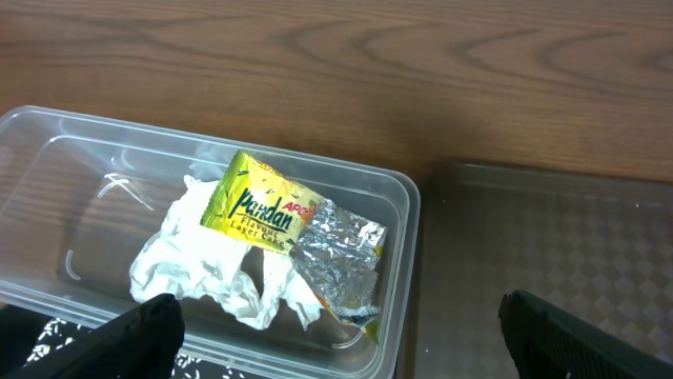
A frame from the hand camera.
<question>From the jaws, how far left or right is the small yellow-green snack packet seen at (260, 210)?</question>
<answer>5.5 cm to the left, roughly.</answer>
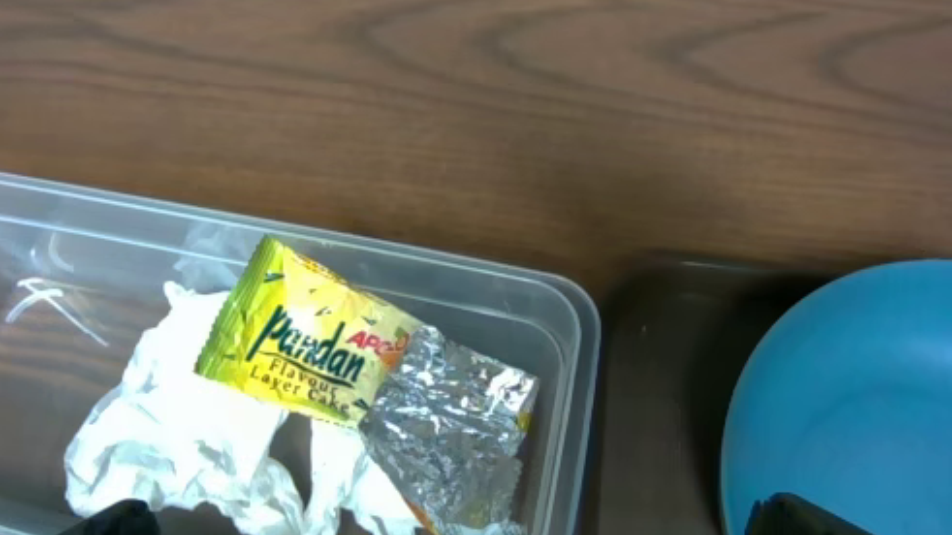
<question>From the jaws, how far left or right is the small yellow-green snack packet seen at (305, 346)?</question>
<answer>5.5 cm to the left, roughly.</answer>
